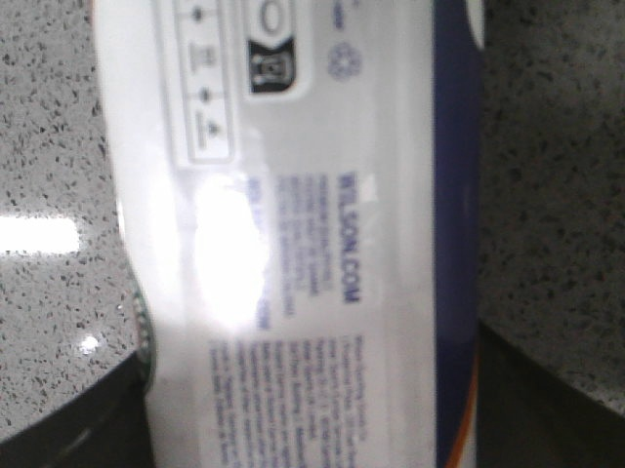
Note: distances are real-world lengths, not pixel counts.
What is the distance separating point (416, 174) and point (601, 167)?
2.72 inches

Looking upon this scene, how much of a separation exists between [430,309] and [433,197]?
0.017 metres

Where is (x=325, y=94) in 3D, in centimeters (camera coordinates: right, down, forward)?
(0.1, -1.7, 6.1)

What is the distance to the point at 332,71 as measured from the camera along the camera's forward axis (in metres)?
0.061

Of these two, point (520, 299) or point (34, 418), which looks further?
point (34, 418)

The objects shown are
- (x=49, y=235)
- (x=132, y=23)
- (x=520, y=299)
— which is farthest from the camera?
(x=49, y=235)

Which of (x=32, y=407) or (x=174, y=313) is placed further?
(x=32, y=407)

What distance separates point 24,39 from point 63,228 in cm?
5.5

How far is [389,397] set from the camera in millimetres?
71

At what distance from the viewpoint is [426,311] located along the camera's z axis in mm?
71

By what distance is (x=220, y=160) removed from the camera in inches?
2.49

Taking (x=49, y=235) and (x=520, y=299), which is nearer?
(x=520, y=299)

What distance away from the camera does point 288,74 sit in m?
0.061

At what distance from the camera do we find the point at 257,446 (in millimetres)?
70

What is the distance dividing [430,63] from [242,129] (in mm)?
26

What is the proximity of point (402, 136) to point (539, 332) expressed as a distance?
3.26 inches

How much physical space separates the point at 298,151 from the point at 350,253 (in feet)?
0.051

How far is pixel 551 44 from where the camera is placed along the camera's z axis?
10.7 centimetres

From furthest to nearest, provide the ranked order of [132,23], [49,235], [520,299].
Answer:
[49,235] > [520,299] > [132,23]

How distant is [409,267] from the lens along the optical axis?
0.066 metres

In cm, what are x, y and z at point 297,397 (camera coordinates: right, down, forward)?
(-0.3, 2.5, 6.8)

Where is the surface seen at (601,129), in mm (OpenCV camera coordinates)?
(64, -21, 108)

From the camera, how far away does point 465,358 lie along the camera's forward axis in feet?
0.247
